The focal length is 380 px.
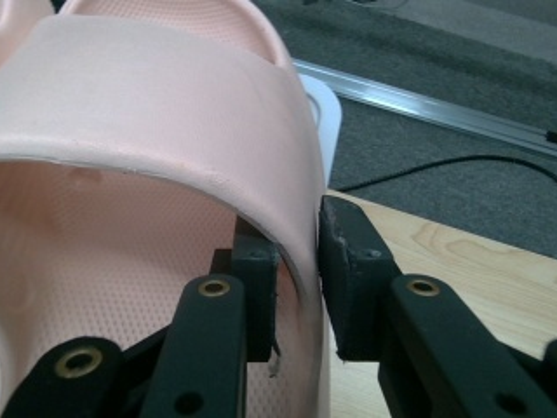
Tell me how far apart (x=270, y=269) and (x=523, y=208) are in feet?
3.981

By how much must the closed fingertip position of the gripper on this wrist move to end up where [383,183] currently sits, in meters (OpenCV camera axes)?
(0.291, -0.078, 0.967)

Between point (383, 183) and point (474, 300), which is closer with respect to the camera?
point (474, 300)

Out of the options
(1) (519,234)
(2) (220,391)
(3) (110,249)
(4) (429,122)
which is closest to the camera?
(2) (220,391)

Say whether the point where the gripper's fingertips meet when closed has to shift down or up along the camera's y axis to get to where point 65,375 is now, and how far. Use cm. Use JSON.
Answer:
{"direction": "down", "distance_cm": 1.7}

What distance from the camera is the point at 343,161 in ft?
3.605

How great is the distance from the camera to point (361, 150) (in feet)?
3.655

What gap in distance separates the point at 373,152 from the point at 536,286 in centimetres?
82.6

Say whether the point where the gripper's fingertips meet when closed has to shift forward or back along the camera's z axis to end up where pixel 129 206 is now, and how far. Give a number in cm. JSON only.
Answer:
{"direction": "forward", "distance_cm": 4.9}

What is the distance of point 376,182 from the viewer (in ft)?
3.545

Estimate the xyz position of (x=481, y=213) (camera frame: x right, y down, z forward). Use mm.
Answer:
(560, 12, 1063)

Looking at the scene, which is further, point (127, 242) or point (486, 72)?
point (486, 72)

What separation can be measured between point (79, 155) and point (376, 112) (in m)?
1.180

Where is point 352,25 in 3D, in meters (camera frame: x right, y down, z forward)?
(0.251, -0.625, 1.291)

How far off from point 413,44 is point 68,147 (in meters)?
1.408

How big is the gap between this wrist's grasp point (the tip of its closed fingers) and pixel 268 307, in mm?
38

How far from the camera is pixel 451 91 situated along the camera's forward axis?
121.1 centimetres

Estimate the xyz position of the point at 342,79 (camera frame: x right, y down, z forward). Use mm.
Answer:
(198, -407, 1193)

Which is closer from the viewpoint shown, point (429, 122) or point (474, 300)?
point (474, 300)

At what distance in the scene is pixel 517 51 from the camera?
4.229ft

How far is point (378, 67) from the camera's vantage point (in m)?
1.231

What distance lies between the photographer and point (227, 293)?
2.68 inches

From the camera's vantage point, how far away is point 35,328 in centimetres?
13.0

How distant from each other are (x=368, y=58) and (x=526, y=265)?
1.062 metres

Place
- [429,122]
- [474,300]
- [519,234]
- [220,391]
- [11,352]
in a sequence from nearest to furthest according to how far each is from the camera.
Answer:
[220,391] → [11,352] → [474,300] → [519,234] → [429,122]

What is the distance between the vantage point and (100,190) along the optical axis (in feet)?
0.524

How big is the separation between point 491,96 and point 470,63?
0.138m
